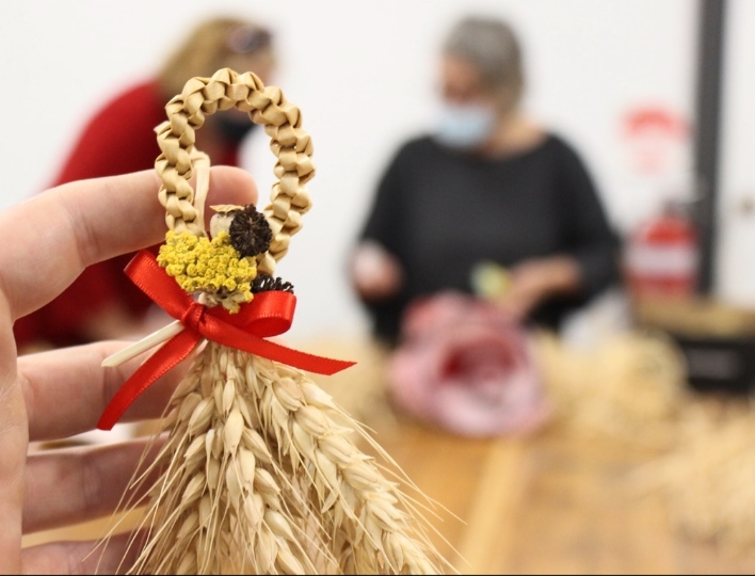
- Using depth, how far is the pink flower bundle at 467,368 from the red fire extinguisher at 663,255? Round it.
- ~0.7 m
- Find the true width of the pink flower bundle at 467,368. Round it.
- ~0.2 m
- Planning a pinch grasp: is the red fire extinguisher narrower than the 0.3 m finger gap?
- Yes
